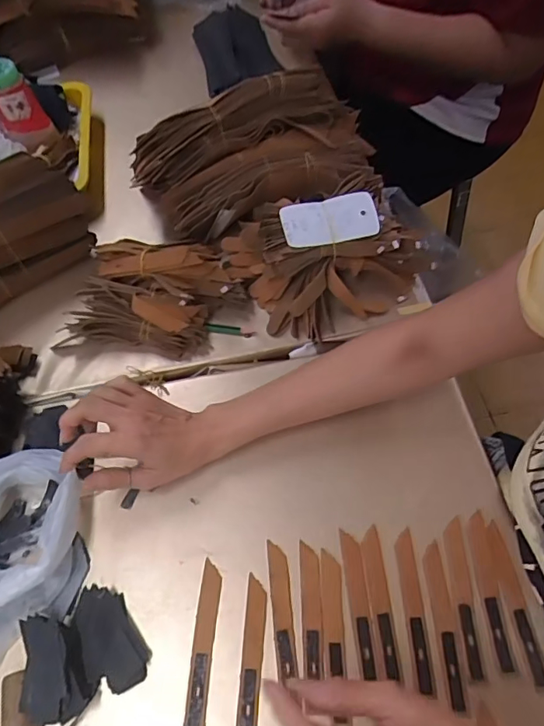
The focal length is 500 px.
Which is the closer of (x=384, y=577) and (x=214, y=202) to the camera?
(x=384, y=577)

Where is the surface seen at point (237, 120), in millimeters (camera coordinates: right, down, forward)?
(-41, -291, 597)

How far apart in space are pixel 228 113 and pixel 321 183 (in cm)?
13.7

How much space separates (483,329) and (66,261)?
0.468 meters

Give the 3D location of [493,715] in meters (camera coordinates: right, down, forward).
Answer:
(0.169, 0.268, 0.379)

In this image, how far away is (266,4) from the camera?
86.6cm

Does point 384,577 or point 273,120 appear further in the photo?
point 273,120

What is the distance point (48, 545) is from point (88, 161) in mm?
520

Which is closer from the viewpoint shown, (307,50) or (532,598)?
(532,598)

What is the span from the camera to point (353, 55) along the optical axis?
0.826m

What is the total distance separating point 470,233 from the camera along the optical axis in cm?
148.3

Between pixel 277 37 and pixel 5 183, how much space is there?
1.617 feet

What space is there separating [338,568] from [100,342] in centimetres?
34.2

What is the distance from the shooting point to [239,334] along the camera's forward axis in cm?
55.9

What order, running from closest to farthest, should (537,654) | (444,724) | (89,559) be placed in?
1. (444,724)
2. (537,654)
3. (89,559)

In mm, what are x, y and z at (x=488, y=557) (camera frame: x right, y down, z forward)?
(188, 170, 434)

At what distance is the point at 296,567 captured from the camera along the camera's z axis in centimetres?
43.9

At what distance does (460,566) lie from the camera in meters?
0.431

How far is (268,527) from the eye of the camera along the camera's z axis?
0.459m

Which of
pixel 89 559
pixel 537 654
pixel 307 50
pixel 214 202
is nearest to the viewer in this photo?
pixel 537 654

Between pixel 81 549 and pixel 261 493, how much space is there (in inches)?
6.71

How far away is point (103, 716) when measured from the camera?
394 millimetres

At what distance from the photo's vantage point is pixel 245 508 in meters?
0.468
